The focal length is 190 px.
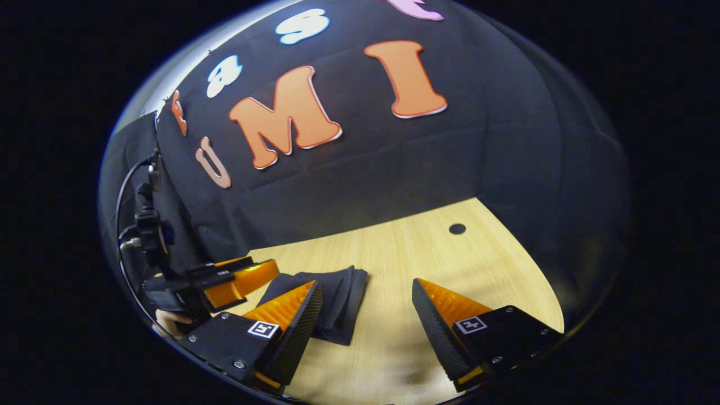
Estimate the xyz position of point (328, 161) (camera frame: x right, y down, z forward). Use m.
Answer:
(-0.102, -0.163, 0.550)

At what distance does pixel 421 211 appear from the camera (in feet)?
2.086

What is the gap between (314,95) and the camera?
411mm

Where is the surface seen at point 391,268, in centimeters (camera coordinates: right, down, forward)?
(8.3, 18.7, 45.8)

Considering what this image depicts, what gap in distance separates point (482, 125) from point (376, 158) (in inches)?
14.55

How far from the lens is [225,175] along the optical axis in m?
0.619

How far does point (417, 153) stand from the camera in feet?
1.656

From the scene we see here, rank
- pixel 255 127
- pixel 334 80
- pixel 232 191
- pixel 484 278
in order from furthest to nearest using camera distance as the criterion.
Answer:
pixel 232 191, pixel 255 127, pixel 334 80, pixel 484 278

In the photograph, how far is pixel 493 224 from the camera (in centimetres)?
43.1

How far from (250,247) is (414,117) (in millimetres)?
1122

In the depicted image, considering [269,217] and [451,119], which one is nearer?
[451,119]

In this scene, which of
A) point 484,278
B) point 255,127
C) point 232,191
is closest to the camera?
point 484,278

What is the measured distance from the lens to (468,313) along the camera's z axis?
79mm

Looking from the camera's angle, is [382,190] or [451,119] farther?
[382,190]

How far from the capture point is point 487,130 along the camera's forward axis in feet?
1.355

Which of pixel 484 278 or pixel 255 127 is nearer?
pixel 484 278

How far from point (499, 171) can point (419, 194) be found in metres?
0.316

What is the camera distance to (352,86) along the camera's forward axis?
0.392m

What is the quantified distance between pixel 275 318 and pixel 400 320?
0.325m

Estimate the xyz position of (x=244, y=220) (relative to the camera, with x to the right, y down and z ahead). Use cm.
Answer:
(-59.1, 7.9, 78.0)

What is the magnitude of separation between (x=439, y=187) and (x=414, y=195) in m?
0.095

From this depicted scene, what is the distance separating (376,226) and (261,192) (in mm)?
487

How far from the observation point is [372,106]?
427 mm
